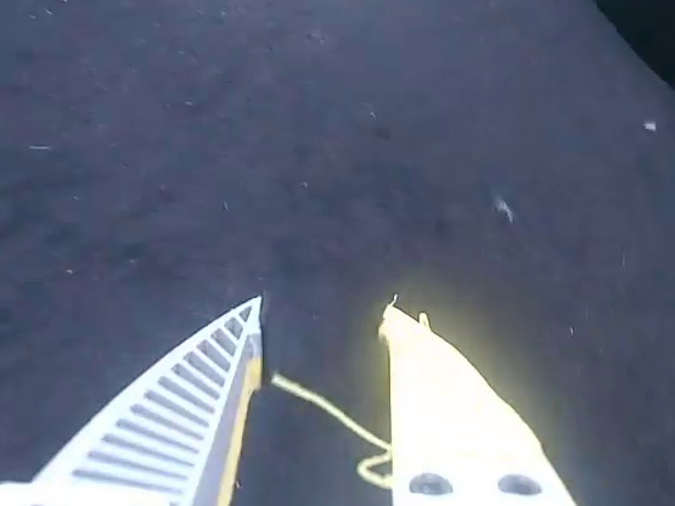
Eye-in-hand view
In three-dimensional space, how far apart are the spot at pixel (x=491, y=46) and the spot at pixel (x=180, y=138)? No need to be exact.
Approximately 194 millimeters
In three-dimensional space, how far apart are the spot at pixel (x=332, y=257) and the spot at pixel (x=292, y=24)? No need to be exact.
Approximately 121 millimeters
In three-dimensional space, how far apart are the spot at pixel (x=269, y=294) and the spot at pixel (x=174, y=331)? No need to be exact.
Approximately 34 millimeters
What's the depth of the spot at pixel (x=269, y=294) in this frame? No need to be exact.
Approximately 192 millimeters
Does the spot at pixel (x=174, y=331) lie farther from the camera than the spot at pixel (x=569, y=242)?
No
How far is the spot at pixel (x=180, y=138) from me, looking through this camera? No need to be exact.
Approximately 206 millimeters
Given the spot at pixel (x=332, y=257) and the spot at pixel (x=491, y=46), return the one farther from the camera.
The spot at pixel (x=491, y=46)
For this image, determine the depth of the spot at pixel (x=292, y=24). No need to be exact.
Approximately 257 millimeters
